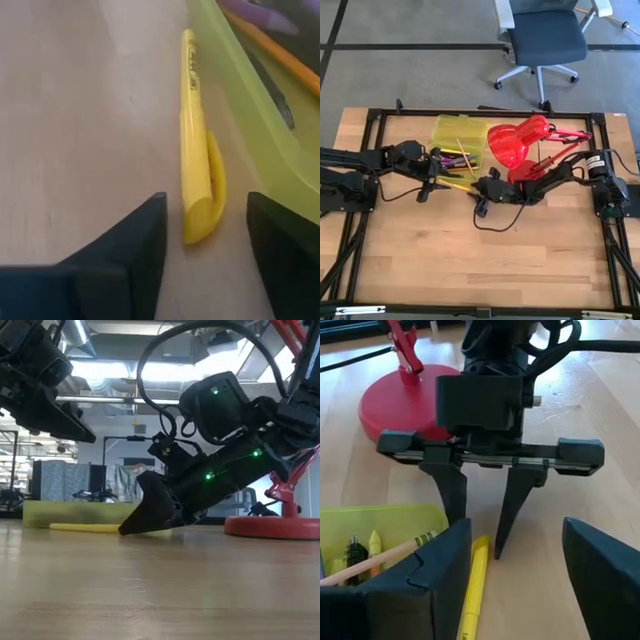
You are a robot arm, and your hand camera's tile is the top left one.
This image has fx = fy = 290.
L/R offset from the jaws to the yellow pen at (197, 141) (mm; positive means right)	-6
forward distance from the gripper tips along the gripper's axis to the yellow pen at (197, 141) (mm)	13
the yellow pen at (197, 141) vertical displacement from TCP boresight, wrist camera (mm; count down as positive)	-22
